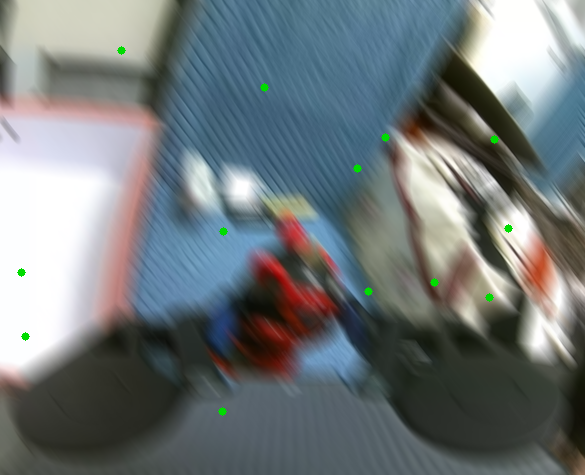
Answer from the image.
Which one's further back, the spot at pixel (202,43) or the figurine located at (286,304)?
The spot at pixel (202,43)
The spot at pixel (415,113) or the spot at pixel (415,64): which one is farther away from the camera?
The spot at pixel (415,113)
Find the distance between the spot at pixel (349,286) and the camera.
46.0 cm
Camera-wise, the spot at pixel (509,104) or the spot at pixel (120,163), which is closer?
The spot at pixel (120,163)
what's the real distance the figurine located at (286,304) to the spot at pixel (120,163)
38.4 cm
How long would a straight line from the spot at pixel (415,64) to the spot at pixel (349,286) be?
38.3 cm
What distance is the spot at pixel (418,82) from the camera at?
37.7 cm
